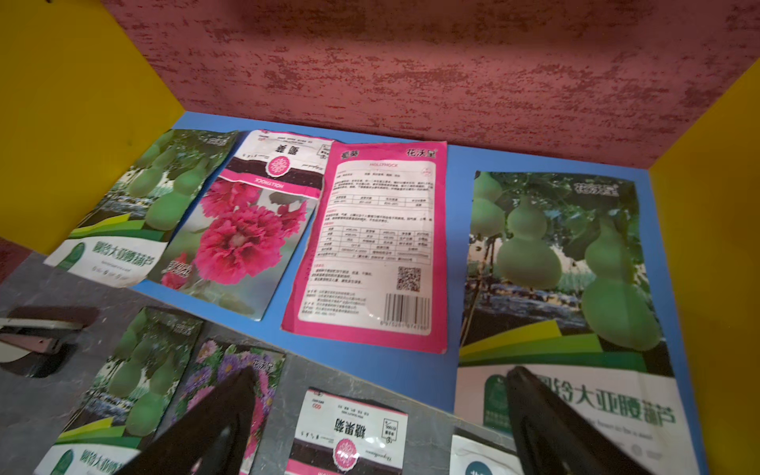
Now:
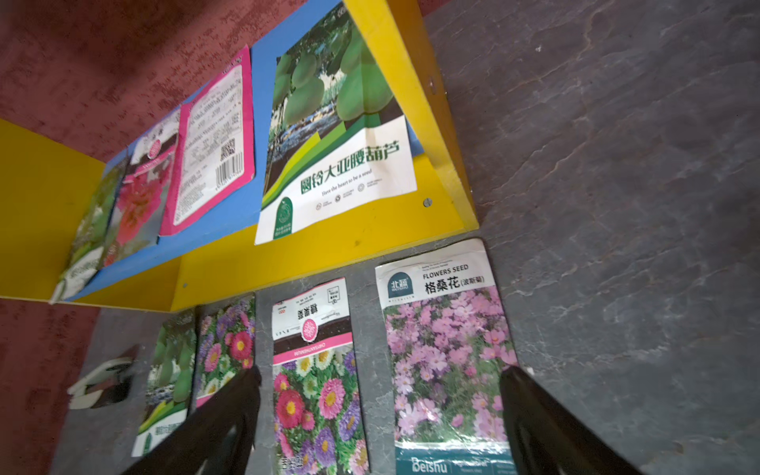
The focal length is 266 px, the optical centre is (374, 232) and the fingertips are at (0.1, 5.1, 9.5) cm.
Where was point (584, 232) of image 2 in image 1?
out of view
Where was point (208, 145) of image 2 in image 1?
[373, 241]
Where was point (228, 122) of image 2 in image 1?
[411, 236]
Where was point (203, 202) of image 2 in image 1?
[356, 322]
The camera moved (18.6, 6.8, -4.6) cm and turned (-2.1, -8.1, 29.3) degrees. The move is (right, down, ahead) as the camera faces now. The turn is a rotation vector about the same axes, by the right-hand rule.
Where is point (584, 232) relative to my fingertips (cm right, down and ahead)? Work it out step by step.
Match in image 1: out of view, so can't triangulate
Estimated depth ≈ 21.4 cm
Right of the camera = (x − centre x) × depth ÷ focal length = (584 − 374) × 21.4 ÷ 266 = 16.9 cm
Down from the camera = (y − centre y) × depth ÷ focal length = (232 − 232) × 21.4 ÷ 266 = 0.0 cm
From the fingertips = (right, down, depth) − fingertips = (16.9, 0.0, 21.4) − (0.1, 5.1, 9.5) = (16.8, -5.1, 11.9) cm
Between the fingers? no
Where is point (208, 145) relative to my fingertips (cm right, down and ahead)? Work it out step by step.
Match in image 1: (373, 241)
Lens distortion: small
With the camera's turn undone = (373, 241) rotated by (2.1, 8.1, -29.3) degrees = (411, 222)
Disparity in x = 411 − 208 = 203 px
Pixels from centre = 411 − 374 = 37 px
Depth = (focal length × move right − pixels from centre × move ahead) ÷ disparity = (266 × 18.6 − 37 × (-4.6)) ÷ 203 = (4947.6 − (-170.2)) ÷ 203 = 5117.8 ÷ 203 = 25.2 cm
Right of the camera ≈ -15.8 cm
Down from the camera ≈ -7.6 cm
From the fingertips = (right, down, depth) − fingertips = (-15.8, -7.6, 25.2) − (0.1, 5.1, 9.5) = (-15.9, -12.7, 15.7) cm
Between the fingers? no
